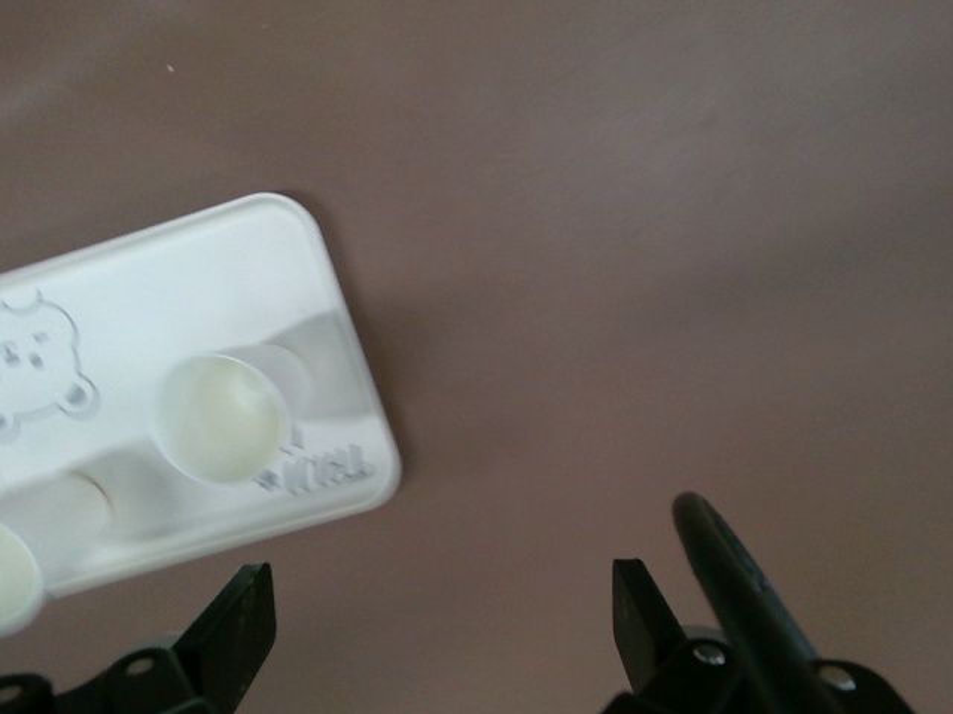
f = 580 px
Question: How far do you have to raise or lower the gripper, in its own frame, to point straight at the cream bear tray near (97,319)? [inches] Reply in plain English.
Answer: Go 2.4 inches up.

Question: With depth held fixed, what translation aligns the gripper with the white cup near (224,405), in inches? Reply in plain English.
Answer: Adjust 6.0 inches left and 0.3 inches up.

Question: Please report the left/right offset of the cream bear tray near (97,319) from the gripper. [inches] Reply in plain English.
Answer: Just about 9.6 inches left.

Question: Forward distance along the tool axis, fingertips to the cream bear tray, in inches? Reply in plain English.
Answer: I'd say 9.1 inches.

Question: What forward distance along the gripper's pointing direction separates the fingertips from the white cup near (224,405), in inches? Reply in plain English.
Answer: About 8.2 inches along the axis.

